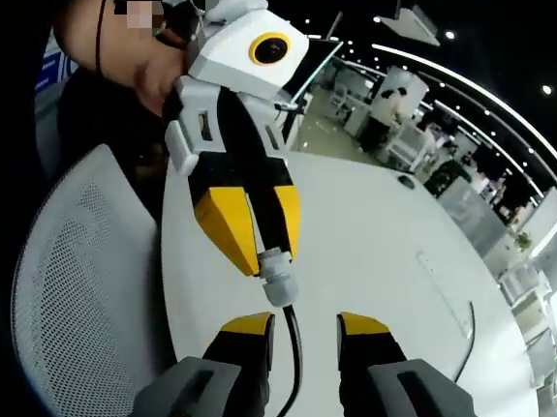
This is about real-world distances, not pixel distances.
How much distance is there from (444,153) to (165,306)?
5.009 metres

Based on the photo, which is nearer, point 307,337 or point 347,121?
point 307,337

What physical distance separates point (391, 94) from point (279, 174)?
3547 millimetres

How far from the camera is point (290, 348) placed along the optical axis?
0.223 m

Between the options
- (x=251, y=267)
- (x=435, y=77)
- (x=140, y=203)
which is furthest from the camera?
(x=435, y=77)

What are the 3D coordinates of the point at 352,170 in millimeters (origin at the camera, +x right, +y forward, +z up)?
(262, 694, 137)

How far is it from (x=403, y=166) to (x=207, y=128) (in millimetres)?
2880

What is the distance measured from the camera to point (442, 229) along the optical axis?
638mm

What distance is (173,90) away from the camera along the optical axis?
4.19 inches

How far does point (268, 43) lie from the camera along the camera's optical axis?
99 mm

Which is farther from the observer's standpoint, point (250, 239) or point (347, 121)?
point (347, 121)

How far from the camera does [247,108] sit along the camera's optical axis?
13.2 cm

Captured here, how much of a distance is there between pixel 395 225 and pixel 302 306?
1.323 feet

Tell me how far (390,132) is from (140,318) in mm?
3618

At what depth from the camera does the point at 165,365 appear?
0.165 meters

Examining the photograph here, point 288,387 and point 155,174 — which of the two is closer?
point 288,387

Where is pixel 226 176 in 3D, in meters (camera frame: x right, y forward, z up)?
(-0.027, 0.103, 0.017)

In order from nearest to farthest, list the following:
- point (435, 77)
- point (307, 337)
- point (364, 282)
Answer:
1. point (307, 337)
2. point (364, 282)
3. point (435, 77)

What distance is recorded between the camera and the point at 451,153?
10.490 ft

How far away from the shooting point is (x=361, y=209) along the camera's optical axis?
52.4cm

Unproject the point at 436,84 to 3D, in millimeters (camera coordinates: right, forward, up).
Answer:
(3880, 3311, 3245)

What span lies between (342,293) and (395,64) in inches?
233.87

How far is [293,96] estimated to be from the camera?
20.12 inches
